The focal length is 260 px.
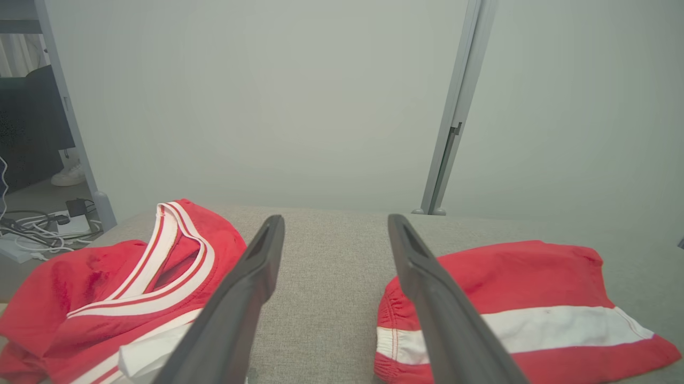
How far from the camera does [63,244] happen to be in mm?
894

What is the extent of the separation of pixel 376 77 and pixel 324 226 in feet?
1.39

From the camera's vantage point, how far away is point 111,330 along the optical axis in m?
0.18

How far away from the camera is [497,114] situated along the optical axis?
0.71 metres

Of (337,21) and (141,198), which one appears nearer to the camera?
(337,21)

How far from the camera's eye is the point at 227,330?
0.06 metres

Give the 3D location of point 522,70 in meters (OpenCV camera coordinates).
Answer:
(0.463, -0.302, 0.659)

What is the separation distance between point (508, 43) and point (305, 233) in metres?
0.68

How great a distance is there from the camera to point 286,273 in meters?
0.31

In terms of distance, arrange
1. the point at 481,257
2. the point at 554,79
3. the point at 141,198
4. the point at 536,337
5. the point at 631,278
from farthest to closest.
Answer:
1. the point at 141,198
2. the point at 554,79
3. the point at 631,278
4. the point at 481,257
5. the point at 536,337

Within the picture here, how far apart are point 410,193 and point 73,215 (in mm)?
1343

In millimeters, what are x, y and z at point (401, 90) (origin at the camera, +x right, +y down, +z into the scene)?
(152, -246, 664)

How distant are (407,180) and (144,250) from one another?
2.110 feet

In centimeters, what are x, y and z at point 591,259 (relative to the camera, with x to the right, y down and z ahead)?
(29.6, 8.5, 30.0)

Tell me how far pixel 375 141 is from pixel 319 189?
0.21m

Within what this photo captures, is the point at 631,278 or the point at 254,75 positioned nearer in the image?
the point at 631,278

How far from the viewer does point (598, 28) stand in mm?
610

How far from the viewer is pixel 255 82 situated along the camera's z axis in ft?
2.10

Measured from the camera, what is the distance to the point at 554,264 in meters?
0.28

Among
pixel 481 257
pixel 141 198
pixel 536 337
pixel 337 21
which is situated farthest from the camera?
pixel 141 198

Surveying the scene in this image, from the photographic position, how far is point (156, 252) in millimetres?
253

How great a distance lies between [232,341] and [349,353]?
0.654 ft
